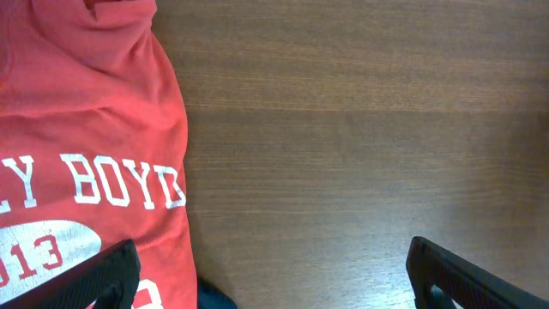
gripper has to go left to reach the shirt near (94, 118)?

yes

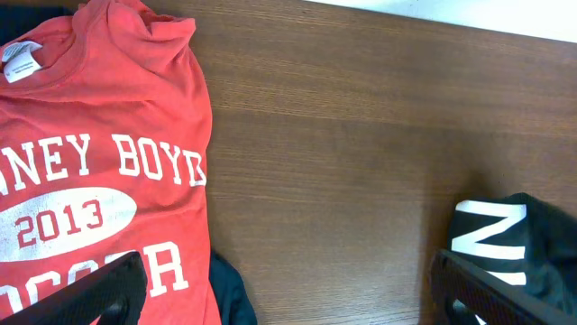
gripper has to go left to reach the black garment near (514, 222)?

no

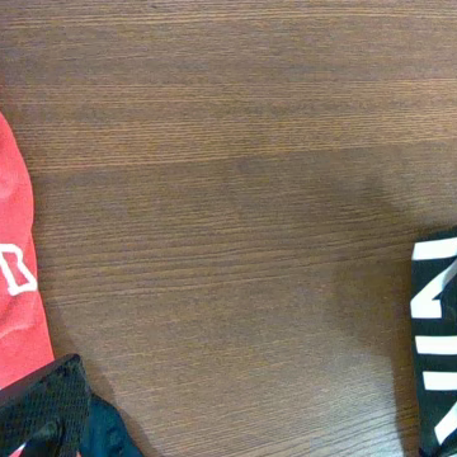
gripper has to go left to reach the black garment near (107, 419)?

yes

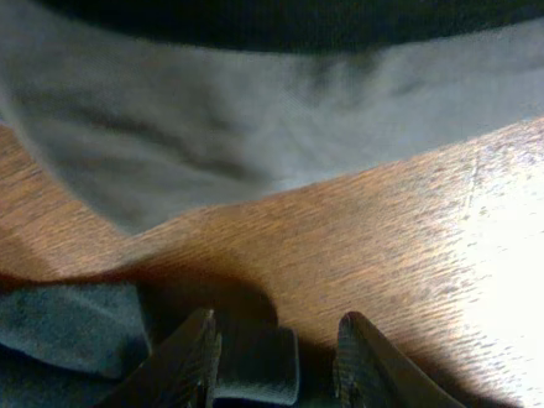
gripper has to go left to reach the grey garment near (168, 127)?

yes

